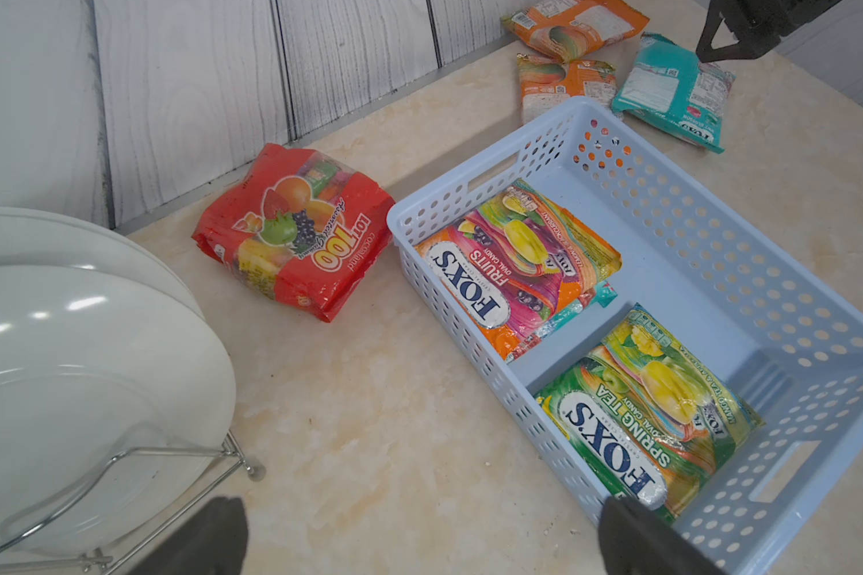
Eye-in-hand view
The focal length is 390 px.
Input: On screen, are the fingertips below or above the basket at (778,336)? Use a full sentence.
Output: The fingertips appear below the basket at (778,336) in the 2D image.
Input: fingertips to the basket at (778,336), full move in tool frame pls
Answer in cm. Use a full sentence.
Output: Shift 32.7 cm to the right, 10.2 cm down and 22.3 cm forward.
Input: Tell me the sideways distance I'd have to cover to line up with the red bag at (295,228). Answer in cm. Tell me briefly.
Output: About 10.6 cm to the left, I think.
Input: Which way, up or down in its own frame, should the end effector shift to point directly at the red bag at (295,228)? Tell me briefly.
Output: It's down.
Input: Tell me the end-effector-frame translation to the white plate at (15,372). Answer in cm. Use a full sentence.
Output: Go 18.3 cm to the left, 2.6 cm down and 8.0 cm forward.
